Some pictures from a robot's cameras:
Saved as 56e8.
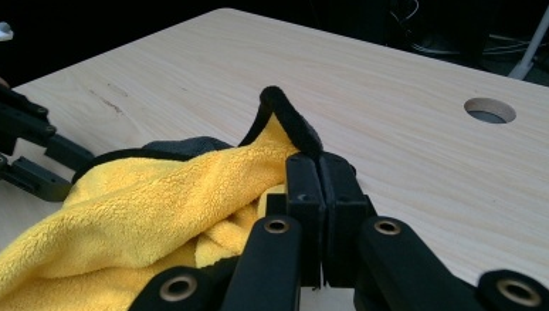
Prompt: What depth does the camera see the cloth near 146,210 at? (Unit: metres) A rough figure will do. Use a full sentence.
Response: In this image, the depth of the cloth near 146,210 is roughly 0.15 m.

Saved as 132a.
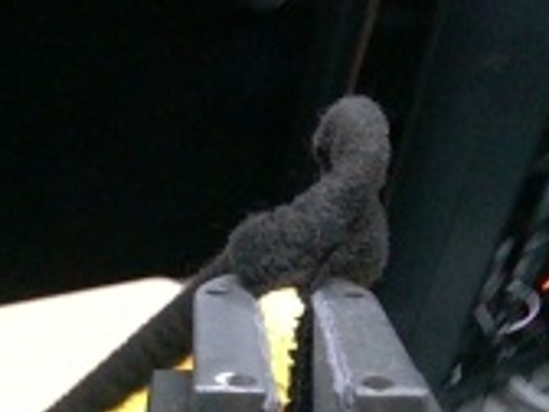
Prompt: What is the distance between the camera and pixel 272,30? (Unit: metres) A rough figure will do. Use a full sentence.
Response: Relative to the camera, pixel 272,30 sits at a depth of 1.43 m.

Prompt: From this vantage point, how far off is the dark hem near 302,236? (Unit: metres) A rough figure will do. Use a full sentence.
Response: Along the camera's viewing axis, the dark hem near 302,236 is 0.12 m out.

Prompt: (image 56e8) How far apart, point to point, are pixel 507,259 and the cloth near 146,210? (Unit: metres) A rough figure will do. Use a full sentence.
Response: The vector from pixel 507,259 to the cloth near 146,210 has a length of 0.23 m.

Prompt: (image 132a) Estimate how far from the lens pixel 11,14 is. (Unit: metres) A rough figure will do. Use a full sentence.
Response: The depth of pixel 11,14 is 1.07 m.

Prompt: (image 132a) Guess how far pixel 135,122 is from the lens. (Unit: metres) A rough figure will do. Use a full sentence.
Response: From where the picture was taken, pixel 135,122 is about 1.28 m away.

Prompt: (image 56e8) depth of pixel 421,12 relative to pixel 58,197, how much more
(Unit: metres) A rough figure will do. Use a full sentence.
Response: Depth-wise, pixel 421,12 exceeds pixel 58,197 by 1.42 m.

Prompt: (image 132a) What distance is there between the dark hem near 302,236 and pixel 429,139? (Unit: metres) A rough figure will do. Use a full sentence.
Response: The estimated distance from pixel 429,139 to the dark hem near 302,236 is 1.62 m.

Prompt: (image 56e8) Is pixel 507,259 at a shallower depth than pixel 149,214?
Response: no

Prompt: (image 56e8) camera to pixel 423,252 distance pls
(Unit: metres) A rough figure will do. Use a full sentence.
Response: Along the camera's viewing axis, pixel 423,252 is 0.06 m out.

